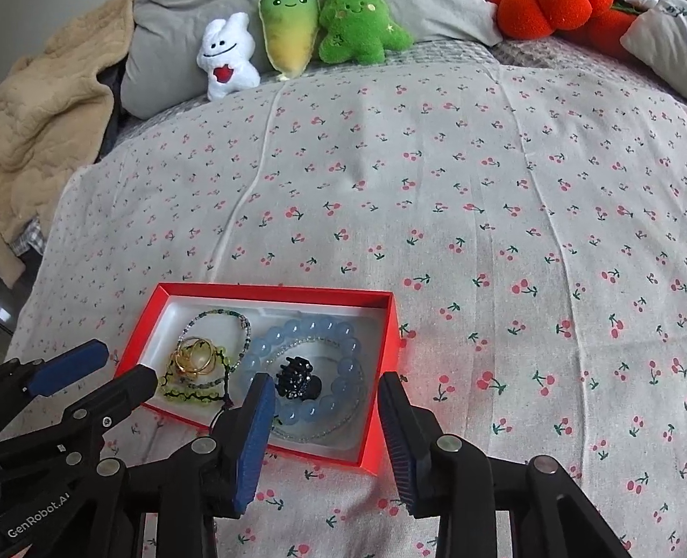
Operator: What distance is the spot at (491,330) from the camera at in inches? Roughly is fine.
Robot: approx. 8 inches
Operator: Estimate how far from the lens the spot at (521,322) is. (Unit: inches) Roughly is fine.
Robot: approx. 8 inches
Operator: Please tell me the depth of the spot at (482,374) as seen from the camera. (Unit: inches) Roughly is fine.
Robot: approx. 7 inches
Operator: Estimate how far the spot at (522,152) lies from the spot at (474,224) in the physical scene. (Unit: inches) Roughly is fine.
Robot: approx. 5 inches
